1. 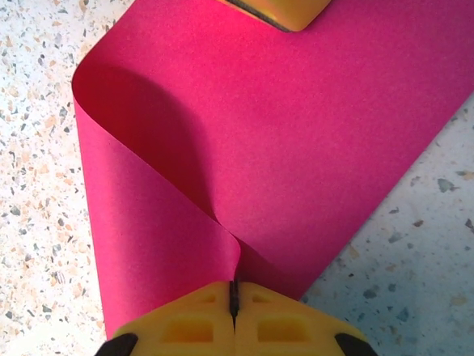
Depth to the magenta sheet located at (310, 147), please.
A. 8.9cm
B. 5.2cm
A
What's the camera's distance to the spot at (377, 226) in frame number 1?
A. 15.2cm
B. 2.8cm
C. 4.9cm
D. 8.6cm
D
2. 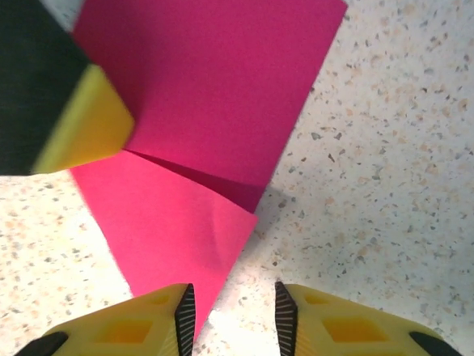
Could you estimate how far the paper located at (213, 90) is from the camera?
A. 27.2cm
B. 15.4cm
B
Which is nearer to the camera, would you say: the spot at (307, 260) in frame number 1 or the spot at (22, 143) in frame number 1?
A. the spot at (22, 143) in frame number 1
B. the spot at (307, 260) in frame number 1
B
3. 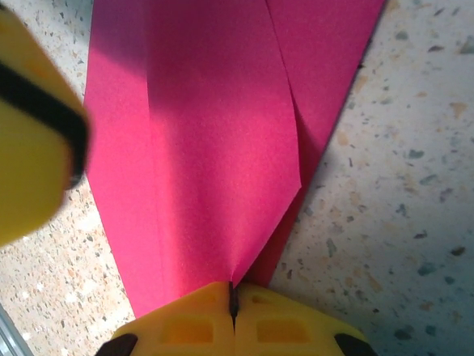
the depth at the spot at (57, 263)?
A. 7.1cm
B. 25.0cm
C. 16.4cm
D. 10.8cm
C
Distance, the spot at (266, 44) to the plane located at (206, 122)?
2.5cm
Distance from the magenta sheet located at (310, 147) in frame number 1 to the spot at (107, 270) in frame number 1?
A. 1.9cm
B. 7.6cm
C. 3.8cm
B
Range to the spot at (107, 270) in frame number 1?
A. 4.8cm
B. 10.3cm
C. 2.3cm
B
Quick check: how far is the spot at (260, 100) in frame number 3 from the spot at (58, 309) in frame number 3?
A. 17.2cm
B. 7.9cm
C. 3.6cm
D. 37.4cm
A
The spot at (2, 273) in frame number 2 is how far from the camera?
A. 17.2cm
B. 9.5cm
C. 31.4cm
A
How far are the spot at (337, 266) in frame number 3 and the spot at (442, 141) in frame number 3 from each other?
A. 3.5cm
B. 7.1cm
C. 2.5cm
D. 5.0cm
A
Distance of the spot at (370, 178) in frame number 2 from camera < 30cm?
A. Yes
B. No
A
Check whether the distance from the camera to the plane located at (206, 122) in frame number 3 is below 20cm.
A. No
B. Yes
B
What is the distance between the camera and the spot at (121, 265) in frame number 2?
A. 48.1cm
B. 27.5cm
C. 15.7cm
C
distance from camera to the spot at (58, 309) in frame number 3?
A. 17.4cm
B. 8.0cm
A
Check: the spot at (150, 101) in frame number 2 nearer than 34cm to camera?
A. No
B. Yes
B
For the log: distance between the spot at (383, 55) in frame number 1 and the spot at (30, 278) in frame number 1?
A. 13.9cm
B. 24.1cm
A
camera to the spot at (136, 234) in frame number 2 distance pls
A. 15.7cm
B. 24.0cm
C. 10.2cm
A
